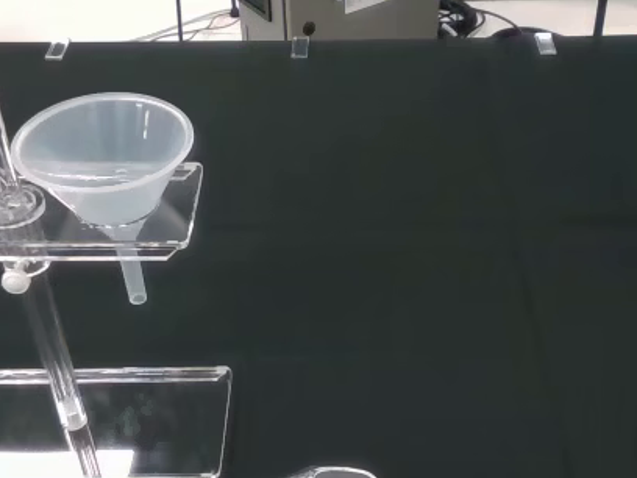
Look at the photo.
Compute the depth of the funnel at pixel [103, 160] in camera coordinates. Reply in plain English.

From where the picture was taken, the funnel at pixel [103, 160] is about 52.4 cm away.

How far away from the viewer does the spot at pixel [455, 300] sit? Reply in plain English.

Along the camera's viewing axis, the spot at pixel [455, 300] is 73.0 cm out.

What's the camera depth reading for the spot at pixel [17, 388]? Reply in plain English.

In this image, the depth of the spot at pixel [17, 388] is roughly 66.9 cm.

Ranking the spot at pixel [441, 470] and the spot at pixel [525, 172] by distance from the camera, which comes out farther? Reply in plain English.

Checking the spot at pixel [441, 470] against the spot at pixel [525, 172], the farther from the camera turns out to be the spot at pixel [525, 172].

